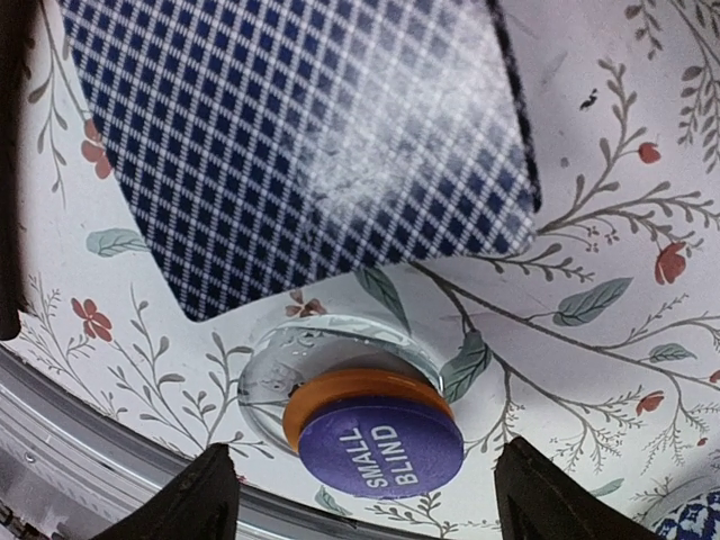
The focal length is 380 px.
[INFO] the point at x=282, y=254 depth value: 6.2 centimetres.
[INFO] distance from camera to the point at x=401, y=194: 5.4 centimetres.
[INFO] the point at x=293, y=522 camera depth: 16.0 centimetres.
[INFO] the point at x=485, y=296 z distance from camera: 9.0 centimetres.
